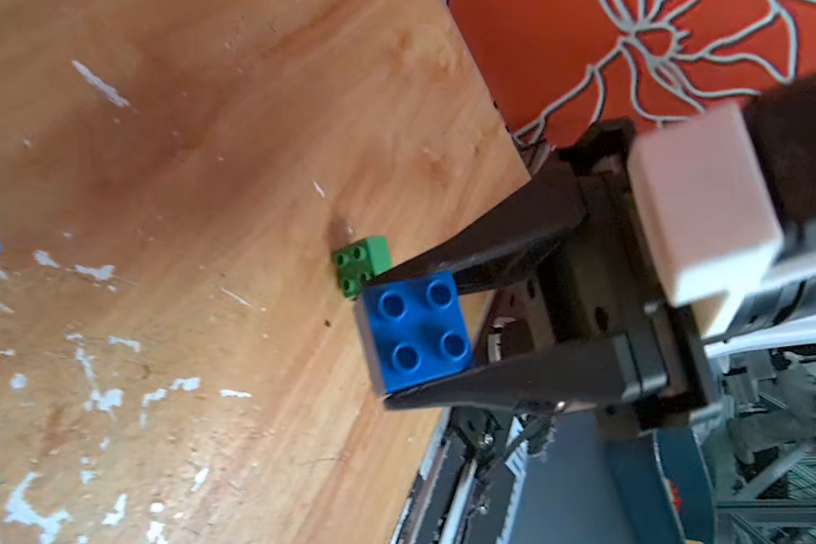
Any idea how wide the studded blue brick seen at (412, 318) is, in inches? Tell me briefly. That'd be about 1.4 inches.
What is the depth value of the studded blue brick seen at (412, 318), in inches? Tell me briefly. Its depth is about 7.8 inches.
